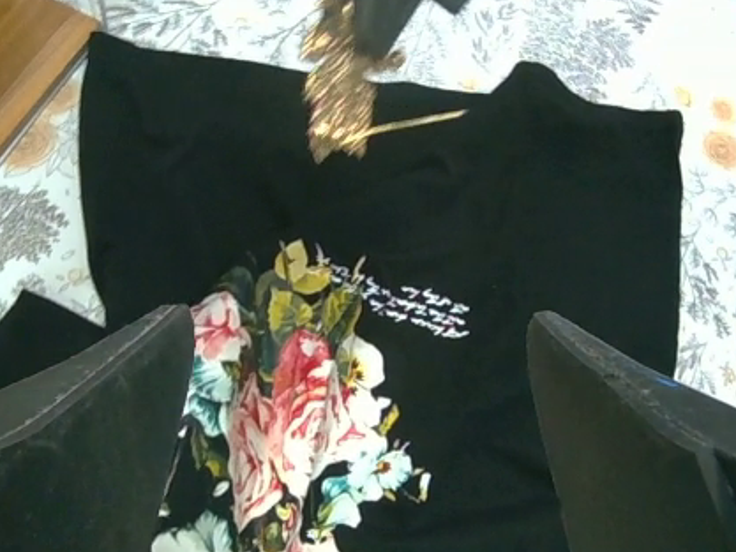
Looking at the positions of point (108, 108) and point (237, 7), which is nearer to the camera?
point (108, 108)

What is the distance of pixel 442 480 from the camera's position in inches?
16.26

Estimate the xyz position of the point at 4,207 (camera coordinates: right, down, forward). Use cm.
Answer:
(-22.3, -4.2, 41.9)

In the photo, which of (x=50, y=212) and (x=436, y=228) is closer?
(x=50, y=212)

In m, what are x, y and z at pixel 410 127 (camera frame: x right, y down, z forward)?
(0.030, -0.107, 0.494)

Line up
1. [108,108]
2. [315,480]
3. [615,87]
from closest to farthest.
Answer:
[315,480]
[108,108]
[615,87]

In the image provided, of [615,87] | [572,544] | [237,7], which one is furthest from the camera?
[615,87]

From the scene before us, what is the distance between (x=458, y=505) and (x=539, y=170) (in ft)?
0.79

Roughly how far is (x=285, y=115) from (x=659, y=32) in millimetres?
353

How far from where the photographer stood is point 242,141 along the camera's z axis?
45.8 centimetres

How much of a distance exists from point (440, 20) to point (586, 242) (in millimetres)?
212

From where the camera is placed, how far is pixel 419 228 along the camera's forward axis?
467 mm

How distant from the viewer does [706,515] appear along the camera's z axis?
0.239 ft

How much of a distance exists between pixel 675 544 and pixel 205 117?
0.43m

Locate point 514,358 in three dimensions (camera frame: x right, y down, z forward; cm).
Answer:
(9.5, 5.3, 45.1)

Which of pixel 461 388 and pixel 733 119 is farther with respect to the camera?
pixel 733 119

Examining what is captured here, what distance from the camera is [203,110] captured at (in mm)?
462

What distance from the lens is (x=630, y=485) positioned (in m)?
0.09

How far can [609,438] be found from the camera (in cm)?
10.0

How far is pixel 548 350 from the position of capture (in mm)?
133

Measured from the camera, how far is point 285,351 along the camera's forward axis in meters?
0.39

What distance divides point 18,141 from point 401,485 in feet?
1.05

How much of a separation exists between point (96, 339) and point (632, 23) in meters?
0.51
